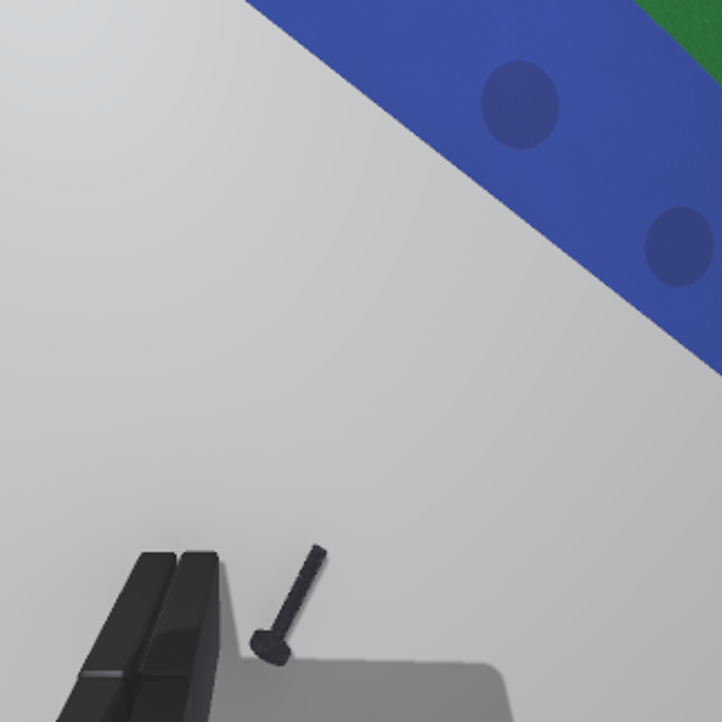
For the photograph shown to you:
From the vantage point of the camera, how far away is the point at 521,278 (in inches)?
5.59

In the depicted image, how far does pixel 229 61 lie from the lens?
12.0 centimetres

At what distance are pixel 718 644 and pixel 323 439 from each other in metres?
0.127

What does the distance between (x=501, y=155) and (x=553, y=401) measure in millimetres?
61

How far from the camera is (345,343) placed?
5.08 inches

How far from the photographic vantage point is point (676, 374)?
15.6 centimetres

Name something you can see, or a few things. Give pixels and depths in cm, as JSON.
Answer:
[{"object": "bolt", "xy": [293, 597], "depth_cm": 12.0}]

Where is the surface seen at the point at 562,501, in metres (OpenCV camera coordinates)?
(0.050, 0.036, 0.147)

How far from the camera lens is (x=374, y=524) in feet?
0.433

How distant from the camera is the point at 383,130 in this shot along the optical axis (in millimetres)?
131

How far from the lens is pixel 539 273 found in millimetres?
143

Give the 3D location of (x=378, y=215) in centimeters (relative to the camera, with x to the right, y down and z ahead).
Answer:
(0.3, -3.3, 13.1)

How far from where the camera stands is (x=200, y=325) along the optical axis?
11.9cm

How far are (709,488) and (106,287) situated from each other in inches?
6.36
